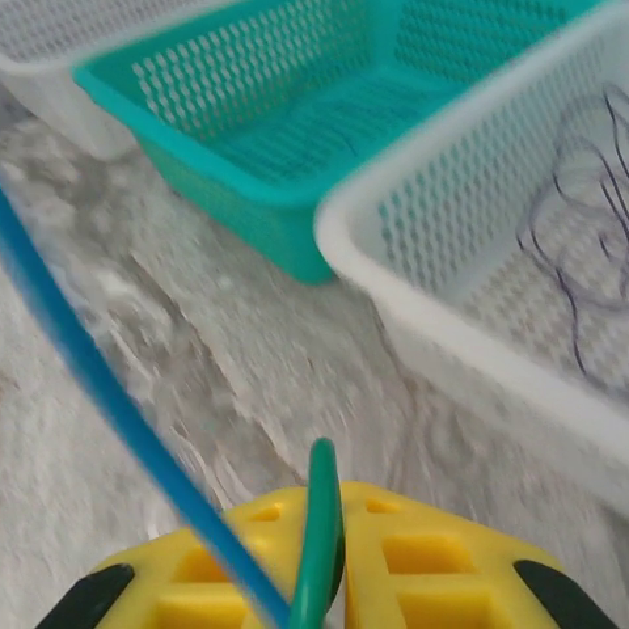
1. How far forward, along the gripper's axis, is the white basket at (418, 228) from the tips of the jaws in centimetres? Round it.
20 cm.
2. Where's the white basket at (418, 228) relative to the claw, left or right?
Right.
